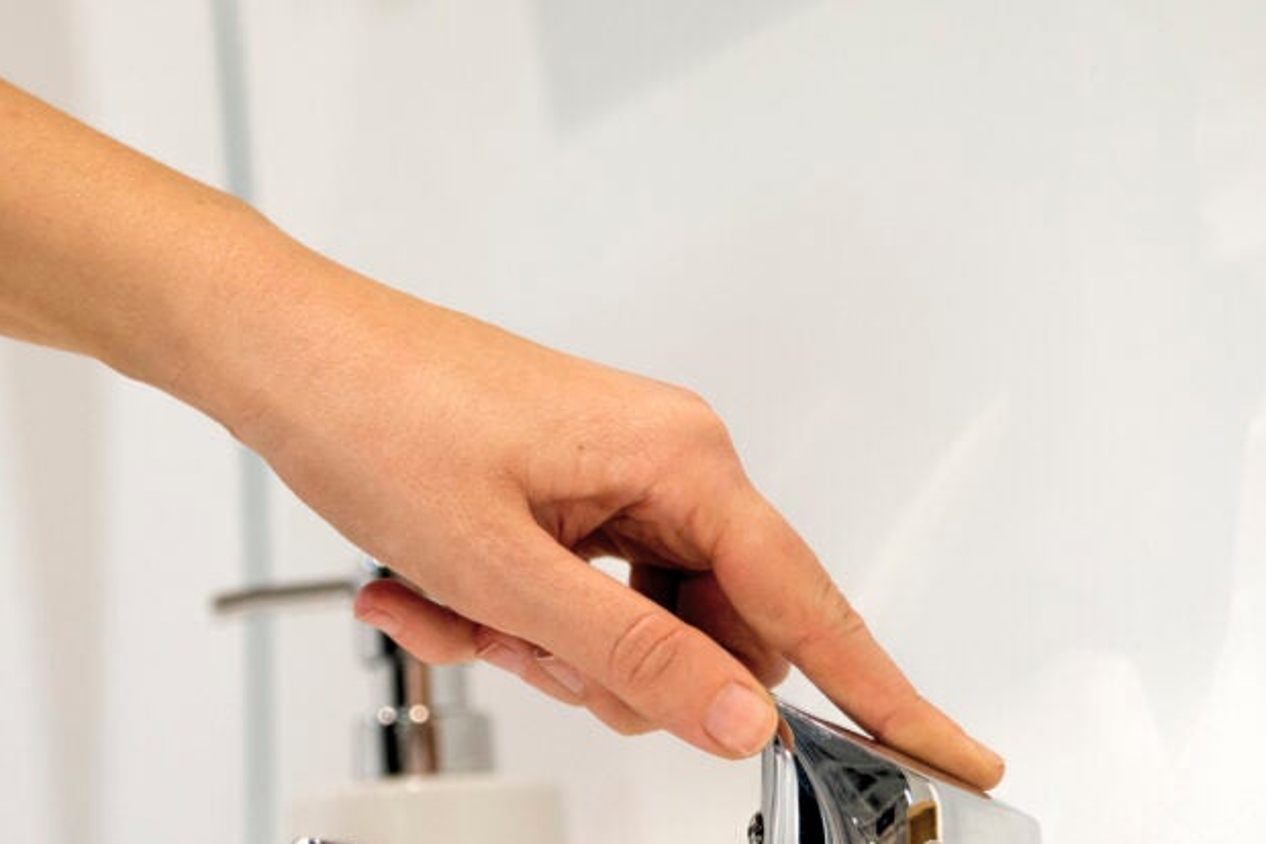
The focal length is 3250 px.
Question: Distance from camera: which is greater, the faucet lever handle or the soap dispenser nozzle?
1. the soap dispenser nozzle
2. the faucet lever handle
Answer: 1

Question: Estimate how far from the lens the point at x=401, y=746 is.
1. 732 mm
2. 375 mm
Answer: 1

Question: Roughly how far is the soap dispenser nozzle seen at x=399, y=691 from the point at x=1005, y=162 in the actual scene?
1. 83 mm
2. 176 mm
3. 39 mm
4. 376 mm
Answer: 2

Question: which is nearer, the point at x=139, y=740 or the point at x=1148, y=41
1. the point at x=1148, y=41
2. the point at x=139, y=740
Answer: 1

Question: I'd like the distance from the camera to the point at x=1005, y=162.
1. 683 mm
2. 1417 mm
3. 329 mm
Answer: 1

